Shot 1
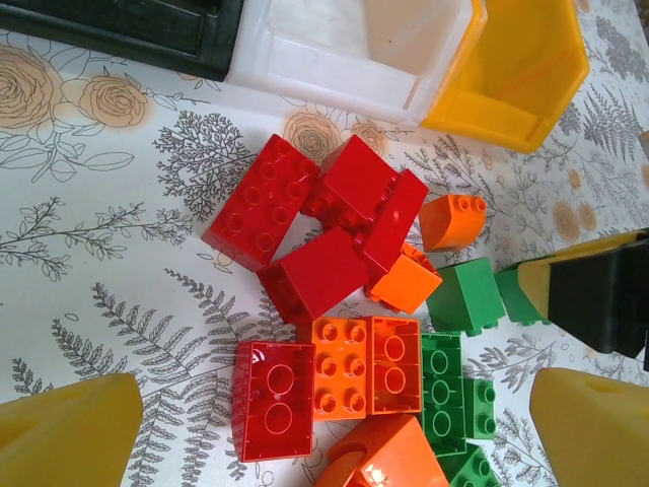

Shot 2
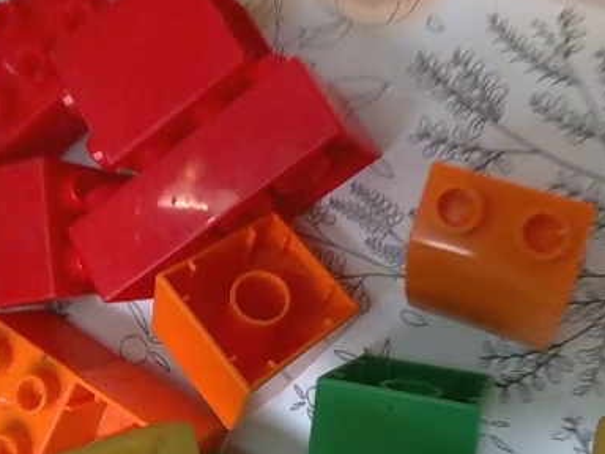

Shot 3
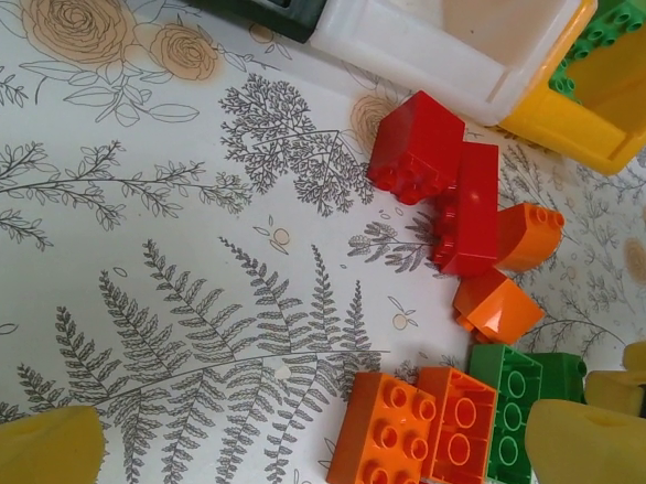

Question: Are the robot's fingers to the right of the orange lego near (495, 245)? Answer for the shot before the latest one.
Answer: no

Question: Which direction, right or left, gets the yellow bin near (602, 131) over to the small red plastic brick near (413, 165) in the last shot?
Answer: left

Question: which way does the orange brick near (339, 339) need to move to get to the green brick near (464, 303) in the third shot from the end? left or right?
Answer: right

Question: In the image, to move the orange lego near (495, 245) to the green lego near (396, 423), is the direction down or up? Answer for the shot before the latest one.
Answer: down

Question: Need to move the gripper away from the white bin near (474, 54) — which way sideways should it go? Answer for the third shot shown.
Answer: left

